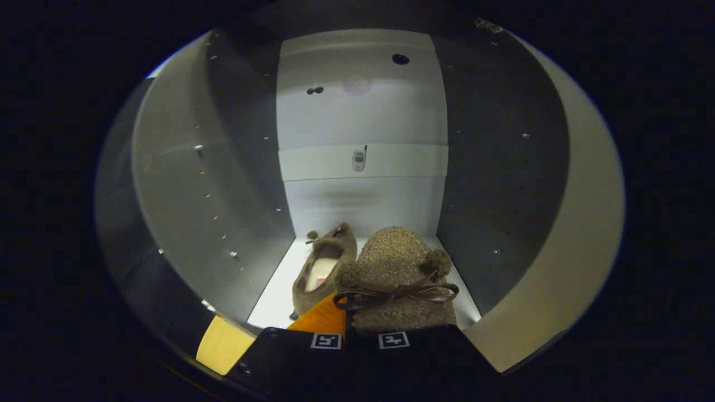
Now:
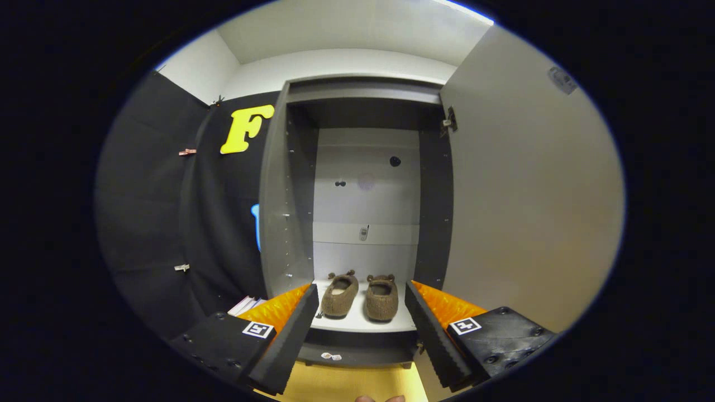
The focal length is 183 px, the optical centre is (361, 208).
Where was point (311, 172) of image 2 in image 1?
[270, 84]
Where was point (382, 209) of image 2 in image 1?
[387, 121]
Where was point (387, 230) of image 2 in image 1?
[398, 154]
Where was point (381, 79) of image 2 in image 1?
out of view
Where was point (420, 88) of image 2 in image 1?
out of view
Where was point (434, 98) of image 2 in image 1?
out of view
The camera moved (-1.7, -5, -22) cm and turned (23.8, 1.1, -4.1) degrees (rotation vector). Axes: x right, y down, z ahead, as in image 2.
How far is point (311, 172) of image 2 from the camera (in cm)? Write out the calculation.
In image 1: (270, 84)
Lens distortion: too large to triangulate
Depth ≈ 55.8 cm
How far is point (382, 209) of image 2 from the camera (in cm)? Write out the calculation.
In image 1: (387, 121)
Lens distortion: too large to triangulate
Depth ≈ 59.0 cm
